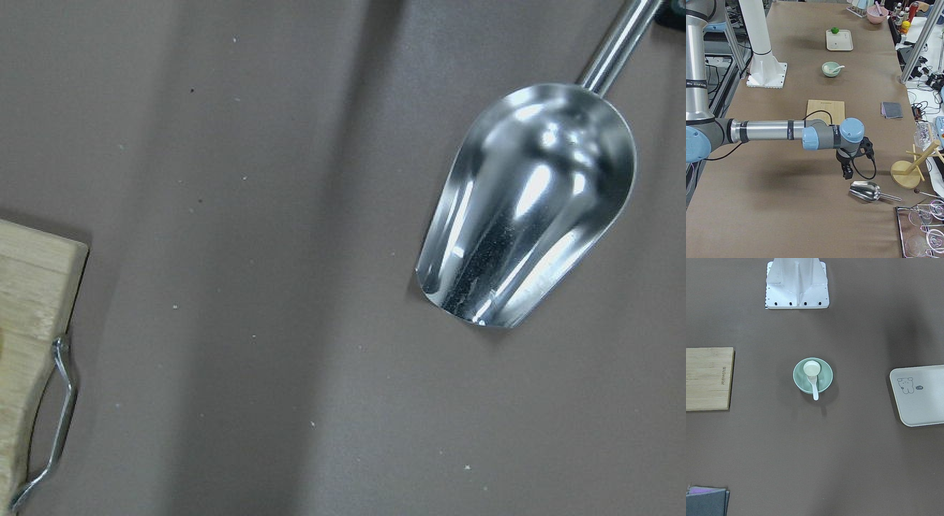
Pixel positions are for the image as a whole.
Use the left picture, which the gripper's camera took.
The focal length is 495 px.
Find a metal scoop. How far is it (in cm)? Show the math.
Position in the image: (531, 221)
Edge pixels: (481, 113), (628, 199)
Size in the image = sqrt((628 - 481)^2 + (199 - 113)^2) = 170 px
Real size ≈ 9.5 cm
Depth = focal length * real size / size in the image = 495 * 9.5 / 170 = 27.7 cm
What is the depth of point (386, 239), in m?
0.323
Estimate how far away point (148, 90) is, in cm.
33.0
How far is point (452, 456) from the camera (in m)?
0.320
